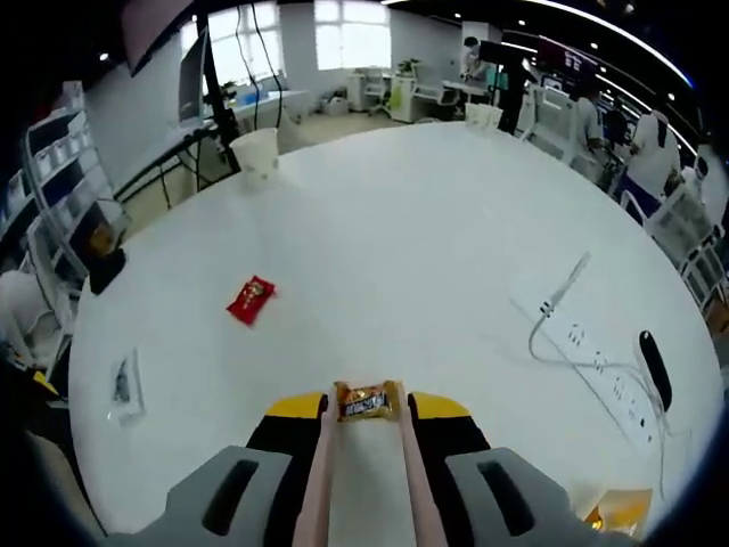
Seen from the camera, the point at [269, 315] lies at a depth of 18.9 cm.
Looking through the camera, the point at [228, 131] is about 48.1 cm away.
The depth at the point at [269, 308] is 19.4 cm.
From the viewpoint of this photo, the point at [326, 238] is 24.6 cm away.
From where the picture was taken, the point at [269, 334] is about 17.8 cm away.
From the viewpoint of this photo, the point at [509, 211] is 28.1 cm away.
